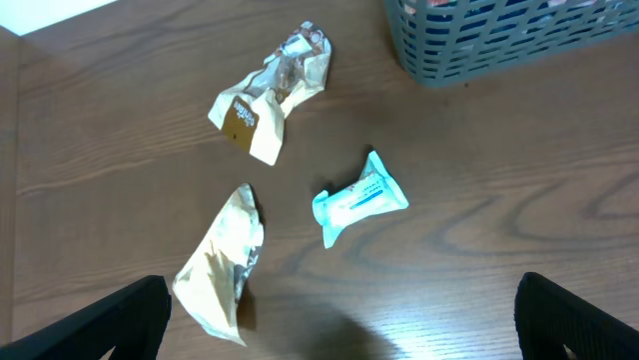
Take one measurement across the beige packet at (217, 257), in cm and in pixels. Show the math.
Real size ≈ 18.0 cm
Edges: (205, 331), (228, 198)
Size in the image = √((228 − 205)² + (331 − 198)²) = 135 px
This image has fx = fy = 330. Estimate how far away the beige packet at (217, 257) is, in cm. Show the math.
Distance = focal length × real size / size in the image = 330 × 18.0 / 135 = 44.0 cm
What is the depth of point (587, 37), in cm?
39.8
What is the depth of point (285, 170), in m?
0.49
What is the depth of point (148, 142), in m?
0.55
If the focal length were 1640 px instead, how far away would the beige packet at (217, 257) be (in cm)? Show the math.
Distance = focal length × real size / size in the image = 1640 × 18.0 / 135 = 218.7 cm
